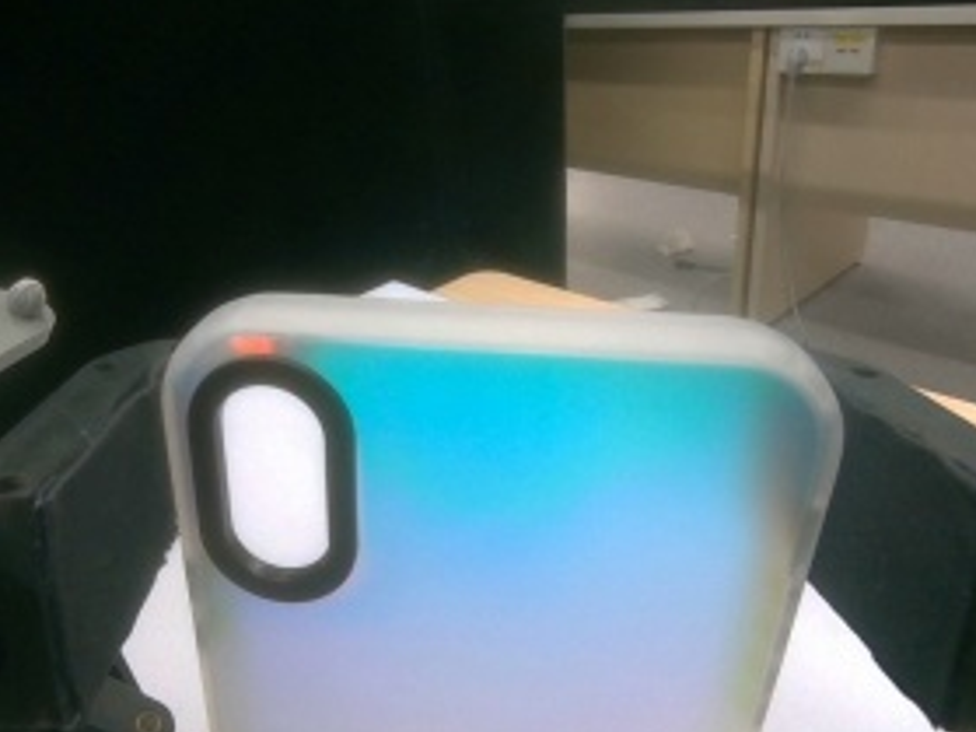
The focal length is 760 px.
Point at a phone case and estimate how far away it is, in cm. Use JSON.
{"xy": [508, 583], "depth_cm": 8.2}
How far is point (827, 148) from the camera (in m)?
1.46
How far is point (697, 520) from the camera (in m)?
0.08
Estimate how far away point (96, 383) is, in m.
0.09
